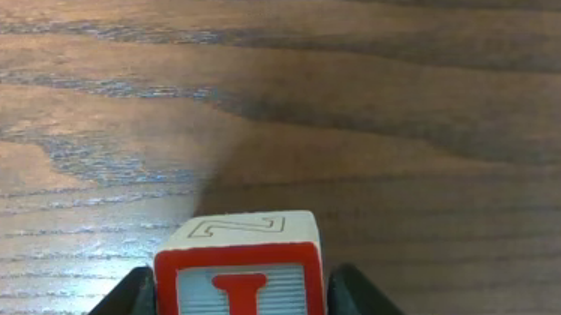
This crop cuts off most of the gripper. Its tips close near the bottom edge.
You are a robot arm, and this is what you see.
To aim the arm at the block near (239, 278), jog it 0.001 meters right and 0.015 meters up.
